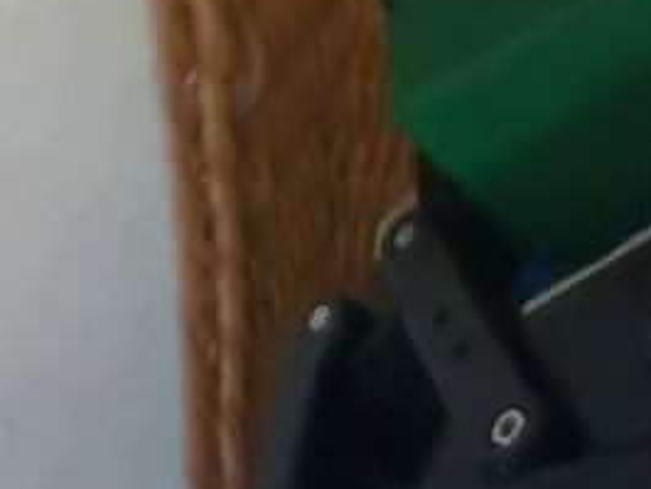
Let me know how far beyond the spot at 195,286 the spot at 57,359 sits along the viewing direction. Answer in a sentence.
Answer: Along the optical axis, the spot at 57,359 is offset behind the spot at 195,286 by 11.1 cm.
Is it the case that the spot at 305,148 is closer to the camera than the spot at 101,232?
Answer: Yes
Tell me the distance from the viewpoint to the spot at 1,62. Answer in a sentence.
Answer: The scene depth at the spot at 1,62 is 34.5 cm.
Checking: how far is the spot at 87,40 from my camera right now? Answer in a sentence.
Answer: From the viewpoint of this photo, the spot at 87,40 is 34.0 cm away.
